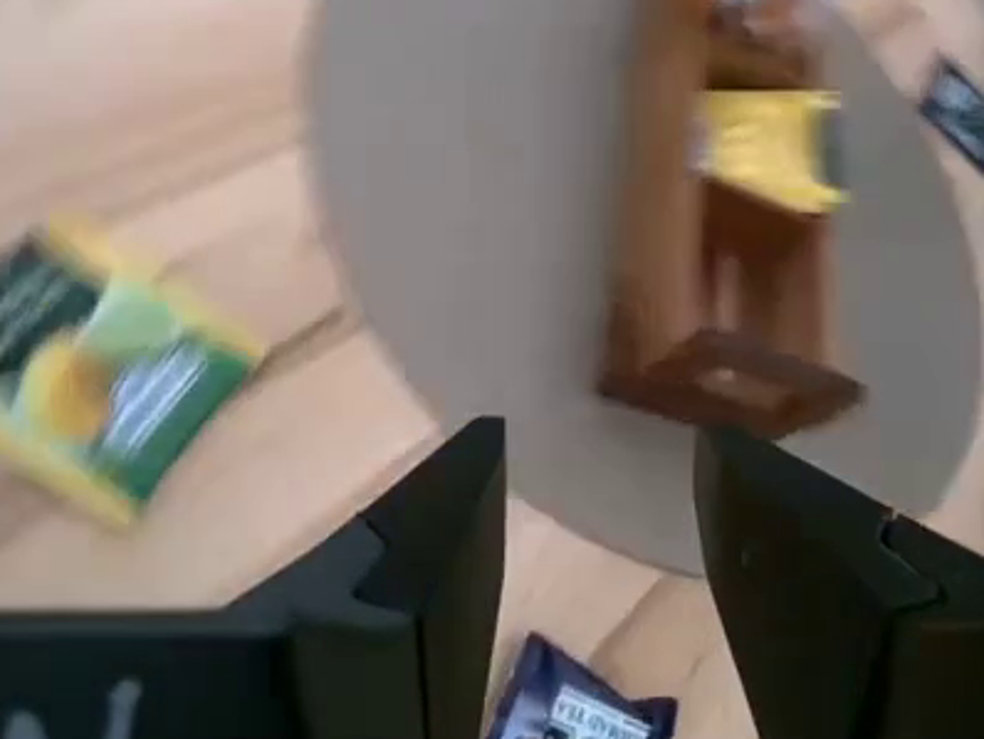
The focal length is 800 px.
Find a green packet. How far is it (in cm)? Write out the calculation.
Location: (75, 362)
Opposite edges: (11, 457), (146, 265)
Size in pixels = sqrt((146 - 11)^2 + (457 - 265)^2) = 235 px
Real size ≈ 6.7 cm
Distance = focal length * real size / size in pixels = 800 * 6.7 / 235 = 22.8 cm
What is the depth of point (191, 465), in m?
0.237
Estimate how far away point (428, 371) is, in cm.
28.1
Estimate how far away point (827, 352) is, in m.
0.304
